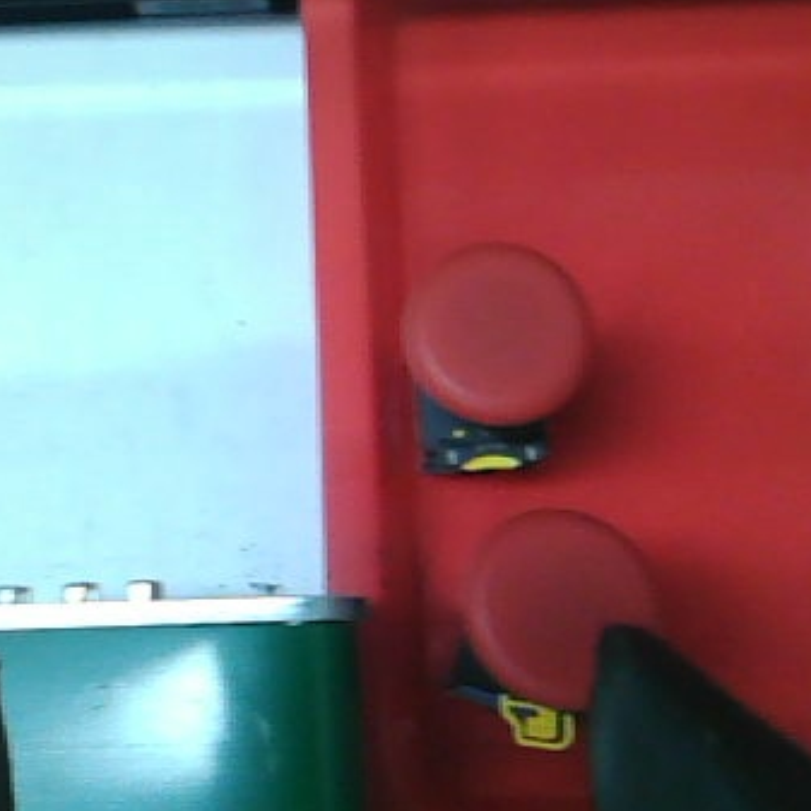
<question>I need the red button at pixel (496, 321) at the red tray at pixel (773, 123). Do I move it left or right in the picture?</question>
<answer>right</answer>
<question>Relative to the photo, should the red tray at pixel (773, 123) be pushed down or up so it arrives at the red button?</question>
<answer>down</answer>
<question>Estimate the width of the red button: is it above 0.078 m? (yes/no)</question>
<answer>no</answer>
